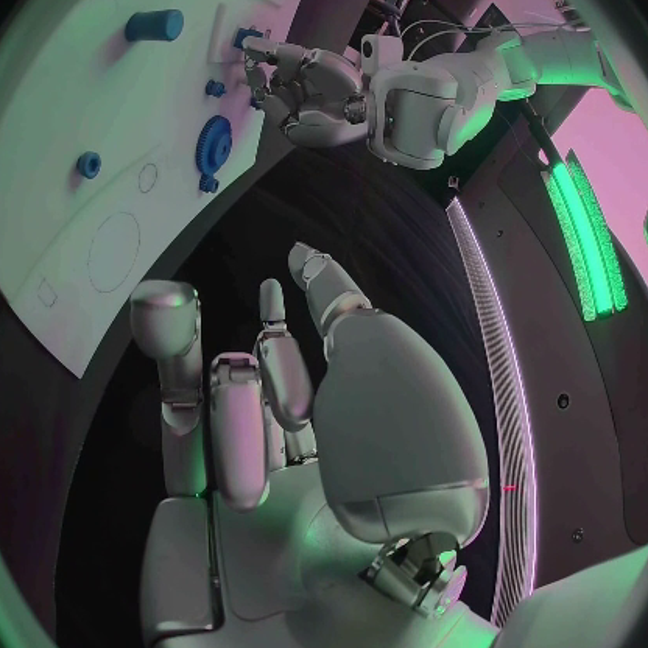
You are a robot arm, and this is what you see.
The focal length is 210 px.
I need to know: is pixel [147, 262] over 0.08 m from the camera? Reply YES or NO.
YES

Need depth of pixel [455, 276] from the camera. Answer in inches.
Roughly 64.3 in.

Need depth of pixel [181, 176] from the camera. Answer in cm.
18.1 cm or so.

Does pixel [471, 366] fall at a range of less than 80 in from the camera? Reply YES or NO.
YES

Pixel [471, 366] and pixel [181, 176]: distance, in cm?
Around 150.1 cm, point to point.

